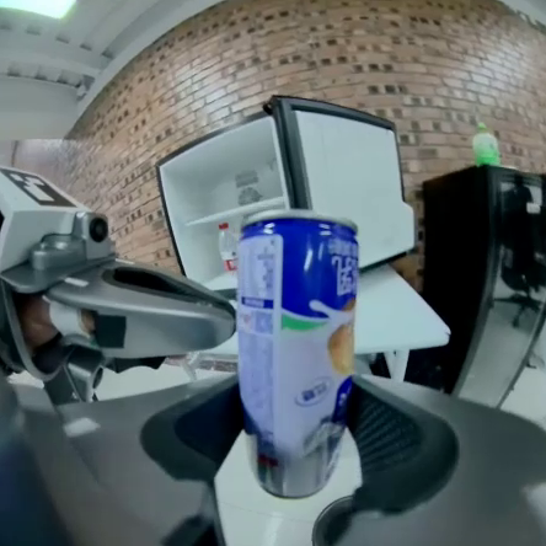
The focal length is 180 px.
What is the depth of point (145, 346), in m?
0.08
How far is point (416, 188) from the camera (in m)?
0.65
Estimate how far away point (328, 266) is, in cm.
6.3
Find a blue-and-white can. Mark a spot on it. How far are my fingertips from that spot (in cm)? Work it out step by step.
Where the fingertips would meet: at (283, 376), depth ~ 10.7 cm
Blue-and-white can: at (296, 351), depth ~ 6.2 cm
Forward = object depth - fingertip depth = 6.2 - 10.7 = -4.5 cm
Right of the fingertips ~ 0.8 cm
Down from the fingertips ~ -3.2 cm
Straight-line distance = sqrt(forward**2 + right**2 + down**2) = sqrt((-4.5)**2 + 0.8**2 + (-3.2)**2) = 5.6 cm
